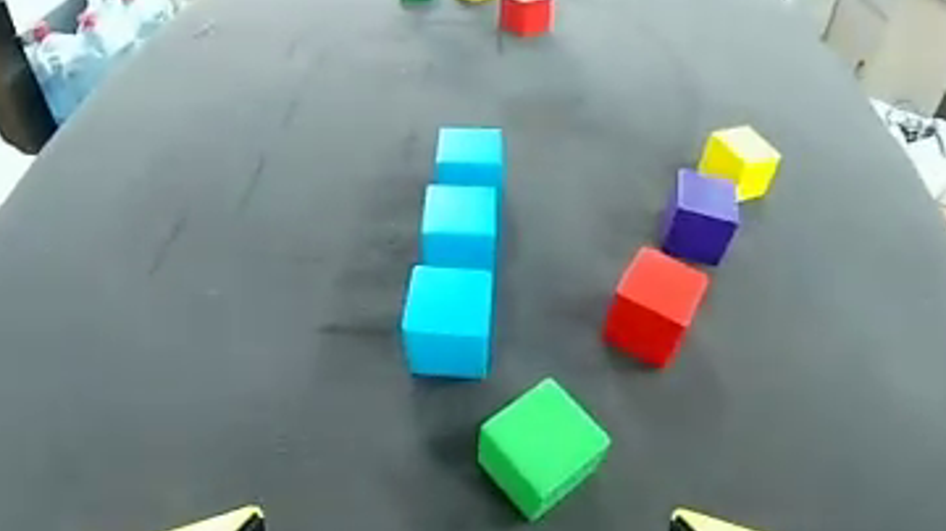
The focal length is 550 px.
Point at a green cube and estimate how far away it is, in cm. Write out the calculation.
Pixel: (540, 442)
Opposite edges: (506, 407), (577, 488)
Span in the image = √((577 − 506)² + (488 − 407)²) = 108 px
Real span ≈ 3.4 cm
Depth = focal length × real span / span in the image = 550 × 3.4 / 108 = 17.3 cm
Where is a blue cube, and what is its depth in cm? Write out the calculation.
Pixel: (448, 303)
Opposite edges: (444, 377), (449, 270)
Span in the image = √((449 − 444)² + (377 − 270)²) = 107 px
Real span ≈ 4.1 cm
Depth = focal length × real span / span in the image = 550 × 4.1 / 107 = 21.1 cm
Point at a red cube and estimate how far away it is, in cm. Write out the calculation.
Pixel: (658, 293)
Opposite edges: (630, 352), (676, 260)
Span in the image = √((676 − 630)² + (352 − 260)²) = 103 px
Real span ≈ 4.1 cm
Depth = focal length × real span / span in the image = 550 × 4.1 / 103 = 21.9 cm
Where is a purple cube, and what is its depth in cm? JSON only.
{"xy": [705, 214], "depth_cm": 22.8}
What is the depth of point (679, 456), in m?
0.19
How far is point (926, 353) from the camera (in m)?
0.22
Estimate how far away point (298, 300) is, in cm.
23.6
